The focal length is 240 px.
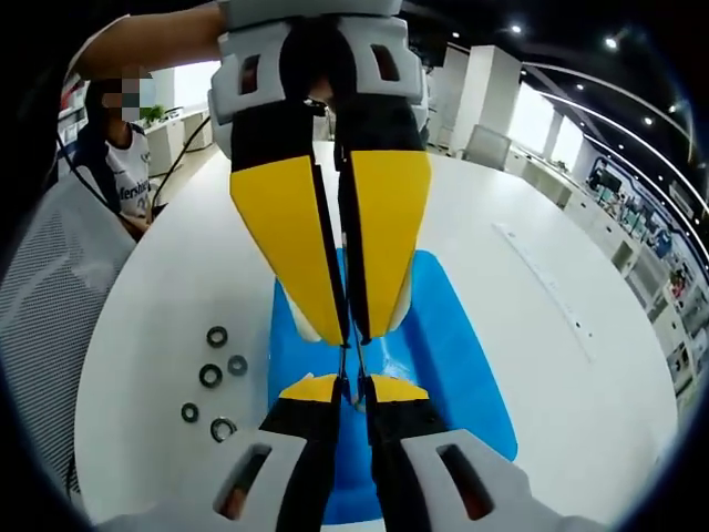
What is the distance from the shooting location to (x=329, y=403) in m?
0.077

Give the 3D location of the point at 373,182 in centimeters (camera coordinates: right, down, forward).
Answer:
(0.4, -2.2, 5.5)

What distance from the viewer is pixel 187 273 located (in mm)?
199

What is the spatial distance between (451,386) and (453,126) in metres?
4.767

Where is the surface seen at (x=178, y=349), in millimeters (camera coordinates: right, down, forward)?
(-143, 63, 141)

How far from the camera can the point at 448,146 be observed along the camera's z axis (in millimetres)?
3875

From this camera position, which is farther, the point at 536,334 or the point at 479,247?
the point at 479,247

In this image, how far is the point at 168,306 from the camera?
166mm

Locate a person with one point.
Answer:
(123, 166)

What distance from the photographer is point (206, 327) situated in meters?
0.161

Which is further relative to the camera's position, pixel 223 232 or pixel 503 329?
pixel 223 232

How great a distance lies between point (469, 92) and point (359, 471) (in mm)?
4622

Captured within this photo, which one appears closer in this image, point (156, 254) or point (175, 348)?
point (175, 348)

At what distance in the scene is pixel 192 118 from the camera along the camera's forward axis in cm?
236.5

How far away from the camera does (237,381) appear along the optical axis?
13.6 centimetres

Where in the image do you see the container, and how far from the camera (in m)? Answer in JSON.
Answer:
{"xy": [454, 355], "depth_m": 0.133}

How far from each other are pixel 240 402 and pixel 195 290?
119mm

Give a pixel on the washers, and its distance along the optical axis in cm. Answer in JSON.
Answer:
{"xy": [212, 376], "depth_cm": 13.4}

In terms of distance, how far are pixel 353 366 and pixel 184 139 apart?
421.8 cm

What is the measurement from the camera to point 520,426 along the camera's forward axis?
0.410 ft
